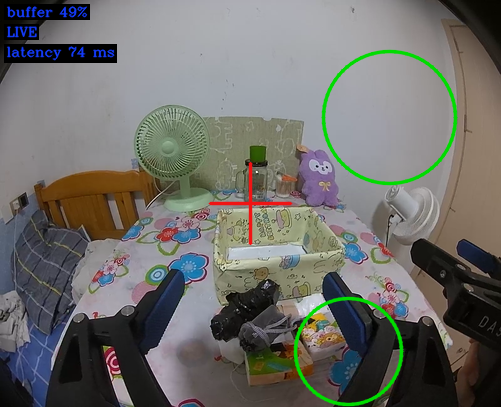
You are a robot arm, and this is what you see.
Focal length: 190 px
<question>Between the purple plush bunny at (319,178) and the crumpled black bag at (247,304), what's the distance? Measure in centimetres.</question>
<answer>52.0 centimetres</answer>
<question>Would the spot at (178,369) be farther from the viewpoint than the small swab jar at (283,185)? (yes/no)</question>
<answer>no</answer>
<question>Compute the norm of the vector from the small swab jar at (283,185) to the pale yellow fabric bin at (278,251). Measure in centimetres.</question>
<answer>32.7 centimetres</answer>
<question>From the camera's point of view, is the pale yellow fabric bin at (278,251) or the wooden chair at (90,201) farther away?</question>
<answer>the wooden chair</answer>
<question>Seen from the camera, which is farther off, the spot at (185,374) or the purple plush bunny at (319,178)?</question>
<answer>the purple plush bunny at (319,178)</answer>
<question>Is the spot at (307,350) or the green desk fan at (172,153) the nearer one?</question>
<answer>the spot at (307,350)</answer>
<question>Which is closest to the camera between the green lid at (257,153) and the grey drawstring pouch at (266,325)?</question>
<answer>the grey drawstring pouch</answer>
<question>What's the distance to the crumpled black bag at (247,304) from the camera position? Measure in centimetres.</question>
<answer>21.8 centimetres</answer>
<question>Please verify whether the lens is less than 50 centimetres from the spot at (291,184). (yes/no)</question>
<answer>no</answer>
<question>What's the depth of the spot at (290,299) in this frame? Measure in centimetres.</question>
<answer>29.5 centimetres</answer>
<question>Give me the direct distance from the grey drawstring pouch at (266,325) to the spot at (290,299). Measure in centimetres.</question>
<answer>11.6 centimetres</answer>
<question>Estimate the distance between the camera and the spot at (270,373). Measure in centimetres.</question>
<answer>15.3 centimetres</answer>
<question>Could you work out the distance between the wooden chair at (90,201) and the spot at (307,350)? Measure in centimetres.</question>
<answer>100.2 centimetres</answer>
